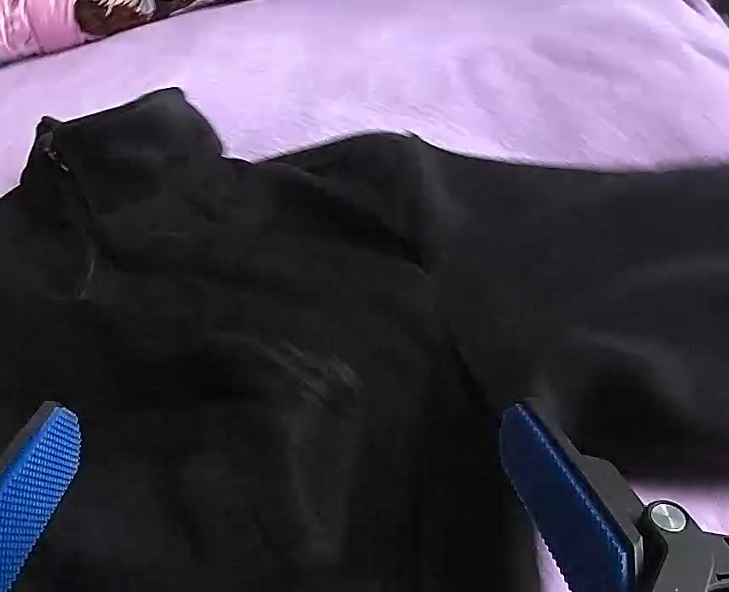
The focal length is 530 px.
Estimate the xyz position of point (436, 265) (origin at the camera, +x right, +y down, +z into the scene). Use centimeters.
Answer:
(3.8, -1.5, 27.6)

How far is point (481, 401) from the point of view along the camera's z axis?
215 millimetres

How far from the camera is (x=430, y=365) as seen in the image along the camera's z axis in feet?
0.788

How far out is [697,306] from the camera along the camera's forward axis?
0.697 ft

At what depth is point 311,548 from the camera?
0.202 metres

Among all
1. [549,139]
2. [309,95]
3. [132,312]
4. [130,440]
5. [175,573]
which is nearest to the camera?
[175,573]

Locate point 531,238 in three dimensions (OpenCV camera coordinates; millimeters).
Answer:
(90, -30, 274)

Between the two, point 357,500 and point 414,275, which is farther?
point 414,275

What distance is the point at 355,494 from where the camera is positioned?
214 millimetres

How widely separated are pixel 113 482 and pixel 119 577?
2.00 inches

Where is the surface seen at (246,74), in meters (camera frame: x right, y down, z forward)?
(-0.120, -0.233, 0.515)

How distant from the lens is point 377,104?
43.3 centimetres

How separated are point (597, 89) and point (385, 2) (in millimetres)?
332

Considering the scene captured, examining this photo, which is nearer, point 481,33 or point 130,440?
point 130,440

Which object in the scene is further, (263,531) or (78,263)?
(78,263)

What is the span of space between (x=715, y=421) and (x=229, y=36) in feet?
2.116

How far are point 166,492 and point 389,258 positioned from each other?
0.538 feet

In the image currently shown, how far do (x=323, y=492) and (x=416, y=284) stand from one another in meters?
0.113

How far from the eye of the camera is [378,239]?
294 millimetres

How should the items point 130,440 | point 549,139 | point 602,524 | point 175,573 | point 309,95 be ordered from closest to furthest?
point 602,524 → point 175,573 → point 130,440 → point 549,139 → point 309,95

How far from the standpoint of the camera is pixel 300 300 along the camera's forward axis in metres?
0.281

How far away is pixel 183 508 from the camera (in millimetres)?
218

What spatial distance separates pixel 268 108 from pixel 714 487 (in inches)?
17.52
